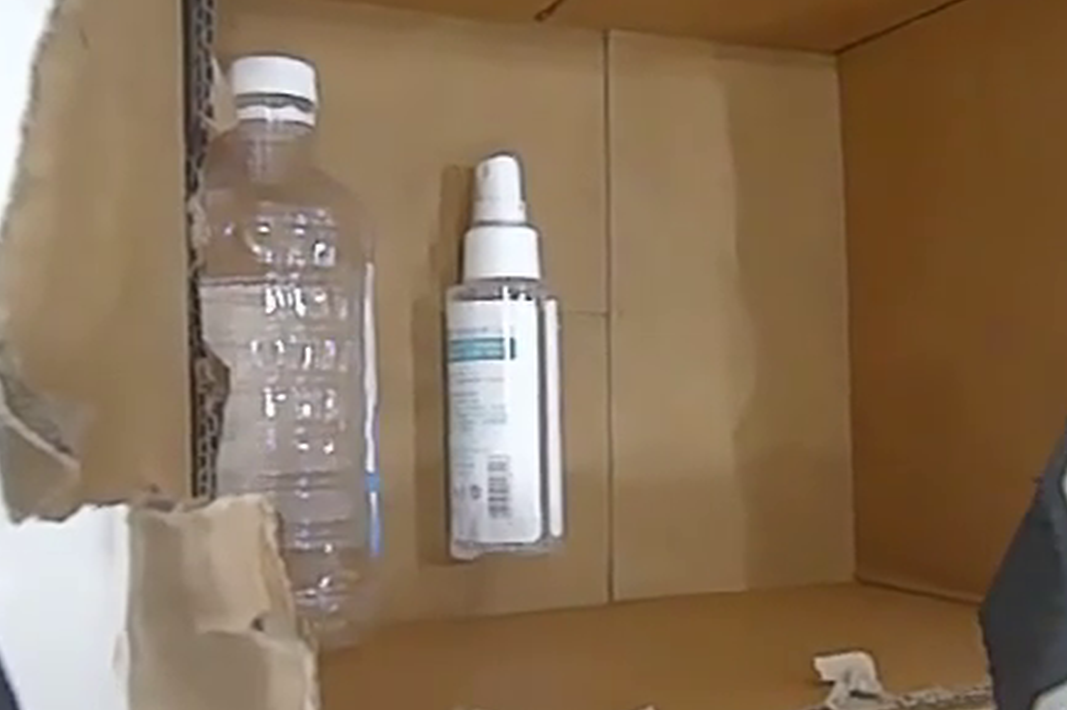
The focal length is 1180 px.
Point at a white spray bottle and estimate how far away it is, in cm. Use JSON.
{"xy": [501, 373], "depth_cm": 40.2}
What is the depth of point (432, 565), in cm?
42.3
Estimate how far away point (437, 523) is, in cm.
42.4
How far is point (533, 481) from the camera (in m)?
0.402
